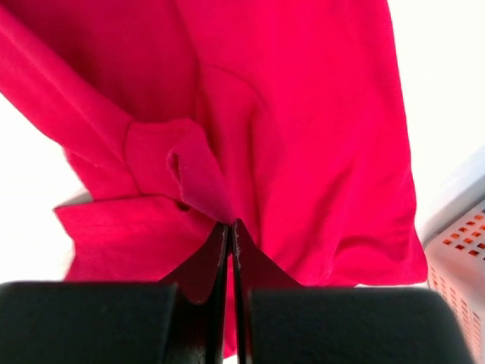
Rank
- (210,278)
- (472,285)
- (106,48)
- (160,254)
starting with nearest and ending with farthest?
(210,278), (106,48), (160,254), (472,285)

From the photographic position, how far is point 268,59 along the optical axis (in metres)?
0.203

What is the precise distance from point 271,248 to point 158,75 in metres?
0.147

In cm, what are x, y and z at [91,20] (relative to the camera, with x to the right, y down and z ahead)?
(-7.6, -8.2, 16.5)

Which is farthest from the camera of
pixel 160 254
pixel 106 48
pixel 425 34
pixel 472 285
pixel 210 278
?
pixel 472 285

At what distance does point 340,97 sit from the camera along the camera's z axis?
0.770 ft

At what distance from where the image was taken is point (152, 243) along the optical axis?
8.25 inches

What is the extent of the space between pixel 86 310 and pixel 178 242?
0.182 metres

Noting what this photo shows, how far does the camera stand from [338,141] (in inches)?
9.63

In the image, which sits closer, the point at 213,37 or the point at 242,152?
the point at 213,37

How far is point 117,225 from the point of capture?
0.661 feet

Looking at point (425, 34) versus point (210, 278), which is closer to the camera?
point (210, 278)

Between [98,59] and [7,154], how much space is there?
0.070m

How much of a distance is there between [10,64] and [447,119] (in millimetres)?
323

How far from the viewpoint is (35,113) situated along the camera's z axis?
16.7 cm

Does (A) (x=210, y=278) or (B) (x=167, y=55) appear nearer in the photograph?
(A) (x=210, y=278)

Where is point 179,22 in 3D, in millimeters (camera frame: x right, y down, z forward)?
(-35, -88, 182)

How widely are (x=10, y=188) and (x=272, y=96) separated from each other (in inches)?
6.45

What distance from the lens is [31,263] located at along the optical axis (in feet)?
0.651

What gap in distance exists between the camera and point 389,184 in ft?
0.889

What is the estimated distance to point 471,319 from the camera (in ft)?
0.933

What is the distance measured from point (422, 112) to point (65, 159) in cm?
27.1

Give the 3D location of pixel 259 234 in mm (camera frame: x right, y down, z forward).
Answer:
(13, 39, 248)
